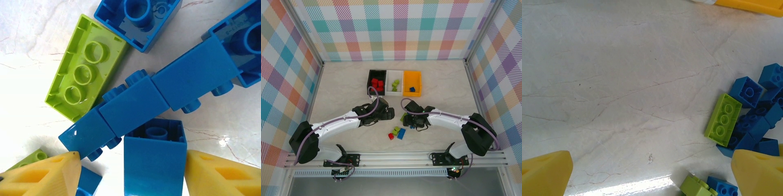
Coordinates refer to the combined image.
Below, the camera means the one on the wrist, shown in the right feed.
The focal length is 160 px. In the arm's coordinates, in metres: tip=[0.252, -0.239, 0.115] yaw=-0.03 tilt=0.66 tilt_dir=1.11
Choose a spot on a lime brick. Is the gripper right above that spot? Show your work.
Lime brick: pixel (723, 119)
Where the gripper would land: (625, 140)
Error right in the image ≈ 0.126 m
Error up in the image ≈ 0.023 m
Image right, in the arm's axes = (cos(yaw), sin(yaw)) = (cos(-0.03), sin(-0.03)) = (1.000, -0.030)
Image up, in the arm's axes = (-sin(yaw), cos(yaw)) = (0.030, 1.000)
Move = error right × image right + error up × image up = 0.126 × (1.000, -0.030) + 0.023 × (0.030, 1.000) = (0.127, 0.019) m
New position = tip + move = (0.252, -0.239) + (0.127, 0.019) = (0.379, -0.220) m
Distance to move = √(0.127² + 0.019²) = 0.128 m
Lined up (within 0.02 m)? 0.128 ≥ 0.02, so no
